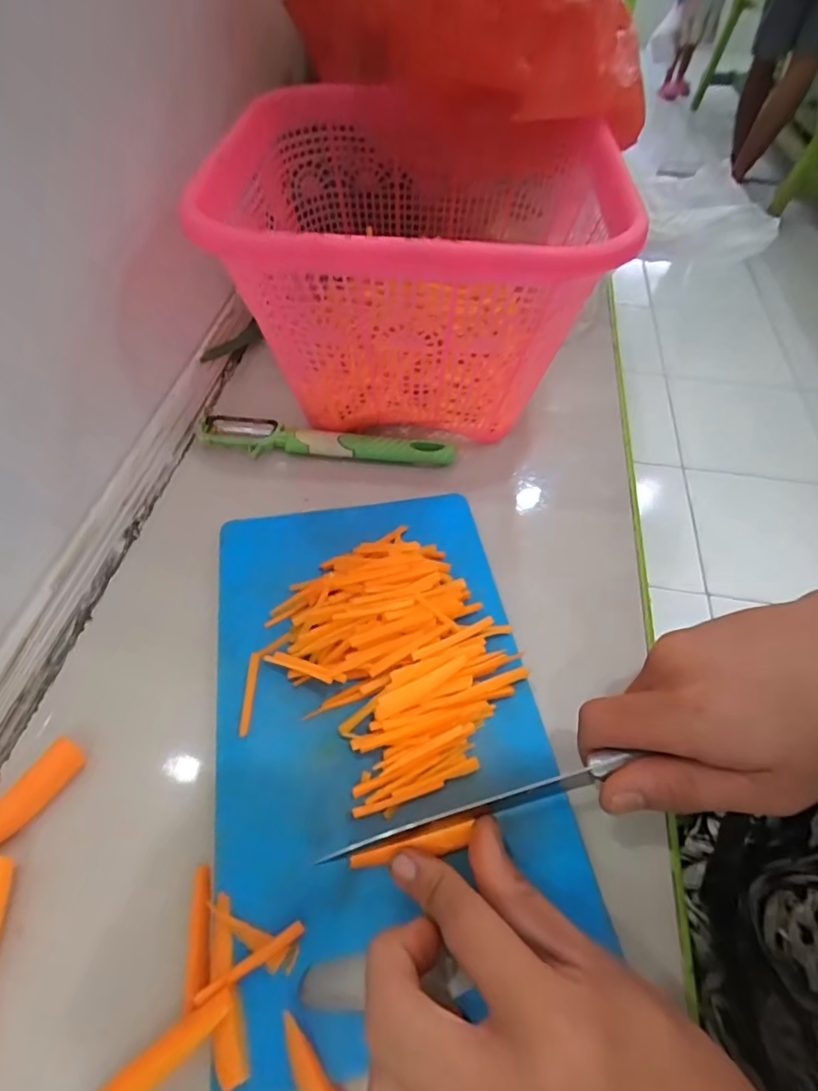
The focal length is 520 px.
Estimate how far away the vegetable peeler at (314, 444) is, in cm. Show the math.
Opposite edges: (200, 431), (456, 456)
True size ~ 17.2 cm
Apparent size = sqrt((456 - 200)**2 + (456 - 431)**2) = 257 px
Depth = focal length * true size / apparent size = 520 * 17.2 / 257 = 34.8 cm
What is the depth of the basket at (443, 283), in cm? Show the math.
Opposite edges: (181, 225), (648, 225)
True size ~ 30.7 cm
Apparent size = 648 - 181 = 467 px
Depth = focal length * true size / apparent size = 520 * 30.7 / 467 = 34.2 cm
